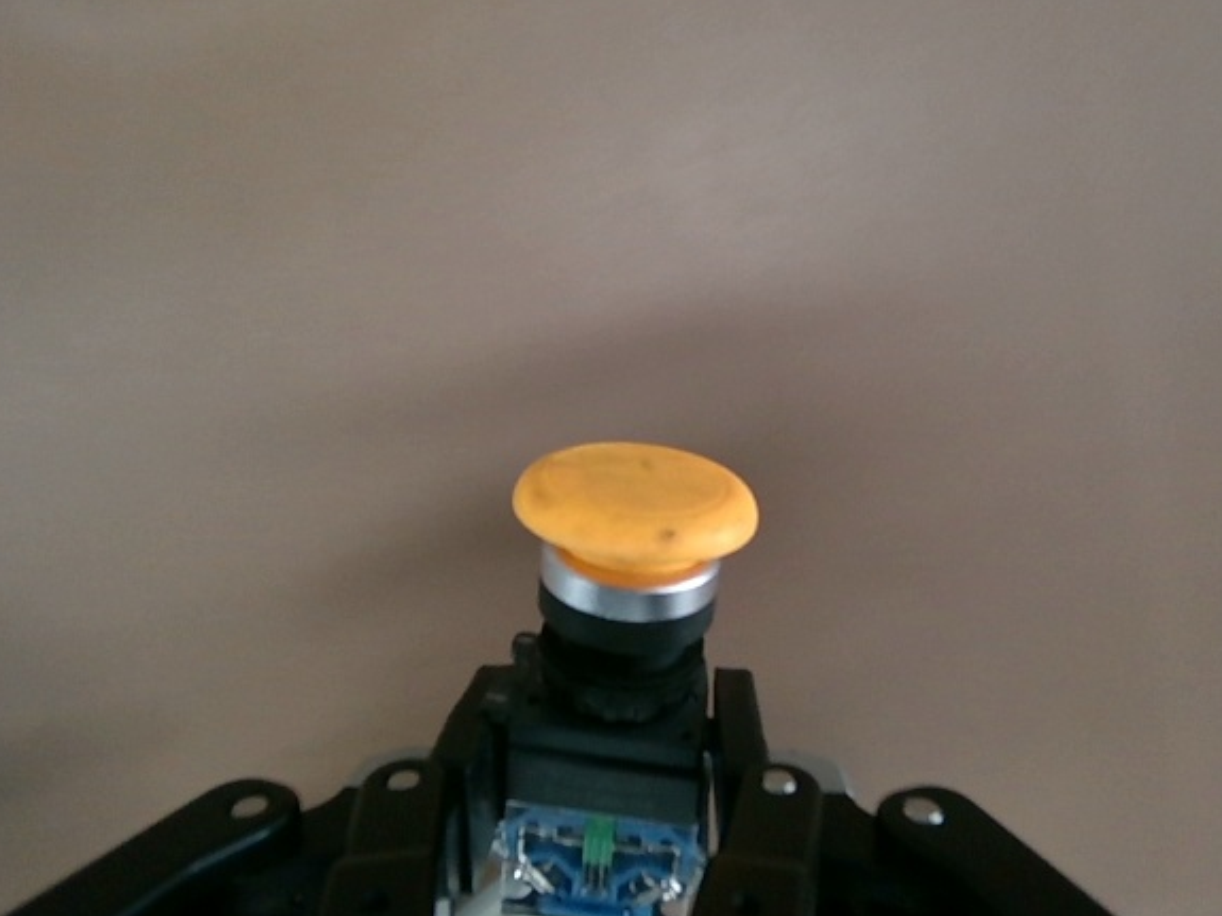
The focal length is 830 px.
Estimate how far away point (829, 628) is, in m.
0.46
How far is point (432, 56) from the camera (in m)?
0.40
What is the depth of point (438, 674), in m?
0.47
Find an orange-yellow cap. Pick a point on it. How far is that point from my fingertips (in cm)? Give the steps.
Where the fingertips would meet: pixel (618, 719), depth ≈ 16.4 cm
Orange-yellow cap: pixel (636, 513), depth ≈ 13.1 cm
Forward = object depth - fingertip depth = 13.1 - 16.4 = -3.3 cm
Right of the fingertips ≈ 0.5 cm
Down from the fingertips ≈ -4.5 cm
Straight-line distance = √(forward² + right² + down²) = √((-3.3)² + 0.5² + (-4.5)²) = 5.6 cm
